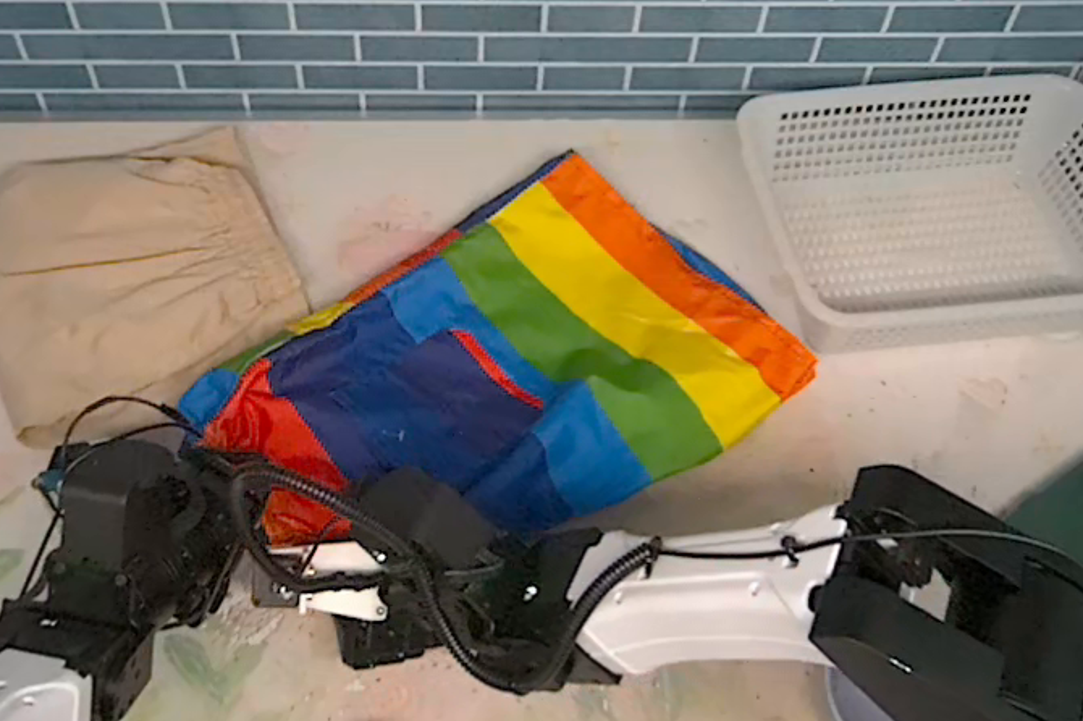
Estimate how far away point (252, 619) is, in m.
0.902
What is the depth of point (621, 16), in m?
1.183
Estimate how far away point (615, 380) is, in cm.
98.8
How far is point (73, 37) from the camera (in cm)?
119.9
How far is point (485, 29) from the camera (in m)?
1.184
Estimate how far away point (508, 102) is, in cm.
127.6
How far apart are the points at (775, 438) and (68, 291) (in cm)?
62.2
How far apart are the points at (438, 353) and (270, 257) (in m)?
0.176
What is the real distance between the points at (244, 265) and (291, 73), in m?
0.261
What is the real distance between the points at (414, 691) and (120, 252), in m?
0.474
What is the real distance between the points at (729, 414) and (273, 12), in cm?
58.3
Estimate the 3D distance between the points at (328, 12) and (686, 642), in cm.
75.1
